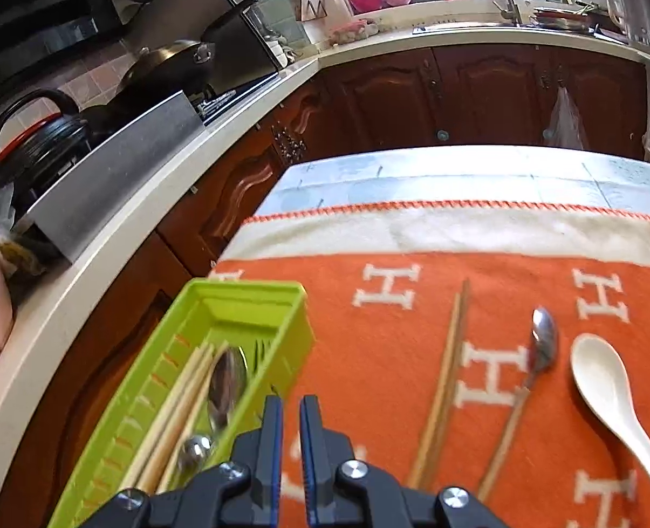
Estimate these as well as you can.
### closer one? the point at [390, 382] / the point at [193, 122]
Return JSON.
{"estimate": "point at [390, 382]"}

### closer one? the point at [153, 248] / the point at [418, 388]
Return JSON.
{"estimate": "point at [418, 388]"}

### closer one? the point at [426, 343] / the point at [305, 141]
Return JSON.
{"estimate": "point at [426, 343]"}

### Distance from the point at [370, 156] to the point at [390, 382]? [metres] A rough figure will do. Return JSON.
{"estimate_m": 0.33}

